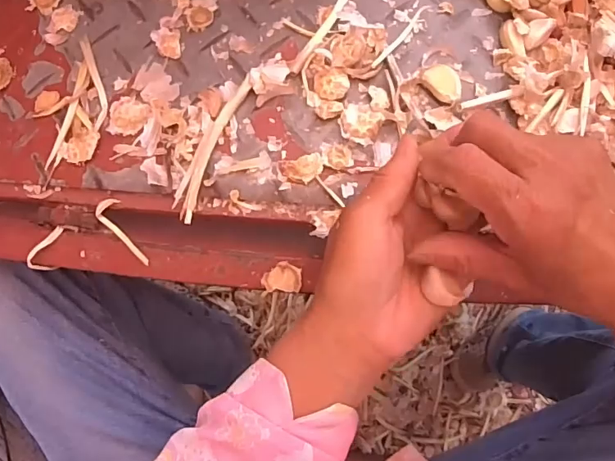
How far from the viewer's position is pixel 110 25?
32.0 centimetres

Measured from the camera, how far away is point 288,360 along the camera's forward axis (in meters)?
0.242

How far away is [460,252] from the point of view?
23.4 cm

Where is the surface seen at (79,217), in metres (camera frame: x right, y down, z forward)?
(-0.146, -0.007, 0.300)

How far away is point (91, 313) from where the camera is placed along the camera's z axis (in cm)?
37.8

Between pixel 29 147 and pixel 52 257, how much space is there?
7.8 centimetres

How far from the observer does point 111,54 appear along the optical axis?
318 mm

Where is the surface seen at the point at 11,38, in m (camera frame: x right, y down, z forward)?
(-0.224, -0.143, 0.313)

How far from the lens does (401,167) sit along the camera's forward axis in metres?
0.248

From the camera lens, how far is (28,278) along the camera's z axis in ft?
1.124

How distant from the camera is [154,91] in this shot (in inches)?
12.23

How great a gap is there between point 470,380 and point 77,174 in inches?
20.83

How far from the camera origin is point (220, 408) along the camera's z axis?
25.5 centimetres

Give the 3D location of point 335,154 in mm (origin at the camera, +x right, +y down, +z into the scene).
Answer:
(17, -47, 310)

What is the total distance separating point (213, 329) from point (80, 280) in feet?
0.649

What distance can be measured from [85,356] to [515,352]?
0.453 meters
